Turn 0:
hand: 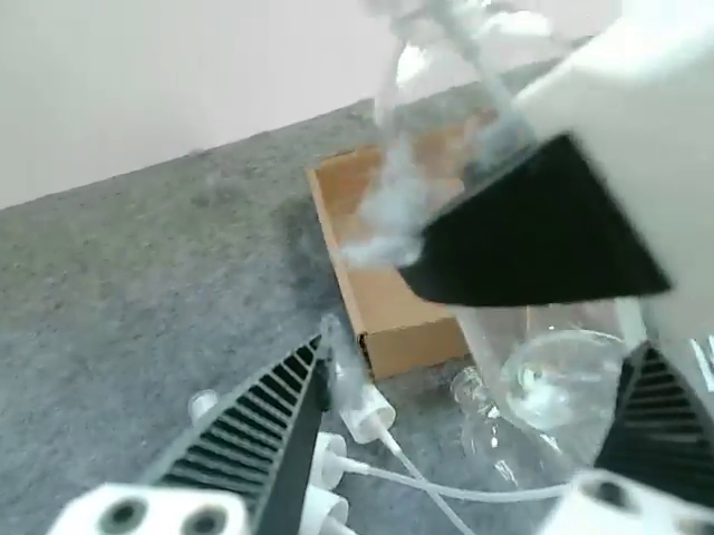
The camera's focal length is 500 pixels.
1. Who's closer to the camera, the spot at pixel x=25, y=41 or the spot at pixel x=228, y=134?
the spot at pixel x=25, y=41
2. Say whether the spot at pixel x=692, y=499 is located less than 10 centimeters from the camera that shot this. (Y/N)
Y
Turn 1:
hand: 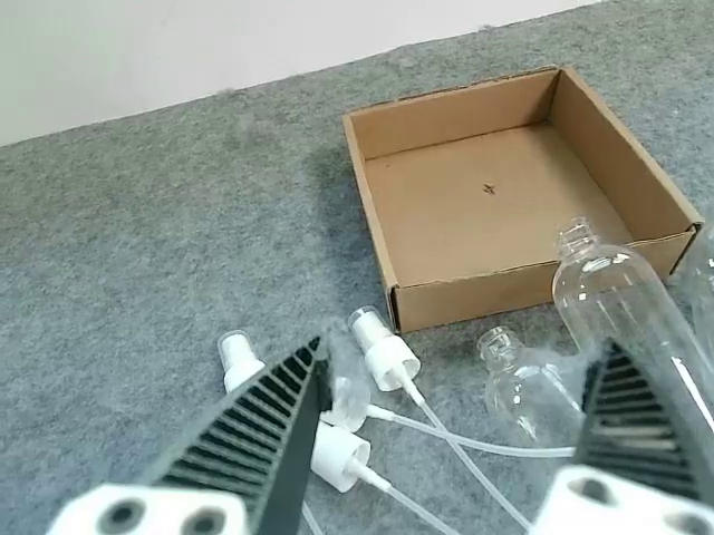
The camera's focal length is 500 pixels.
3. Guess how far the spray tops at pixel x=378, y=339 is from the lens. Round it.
24 centimeters
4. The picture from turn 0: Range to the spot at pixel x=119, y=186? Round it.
44 centimeters
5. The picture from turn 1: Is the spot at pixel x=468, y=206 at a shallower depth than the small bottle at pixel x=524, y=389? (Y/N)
N
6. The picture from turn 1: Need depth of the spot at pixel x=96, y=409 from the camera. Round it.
26 centimeters
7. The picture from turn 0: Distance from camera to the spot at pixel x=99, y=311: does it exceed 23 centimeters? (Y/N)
Y
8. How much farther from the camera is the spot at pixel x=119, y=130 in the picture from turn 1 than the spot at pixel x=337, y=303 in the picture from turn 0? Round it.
12 centimeters
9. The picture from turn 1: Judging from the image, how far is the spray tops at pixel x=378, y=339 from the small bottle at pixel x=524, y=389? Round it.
7 centimeters
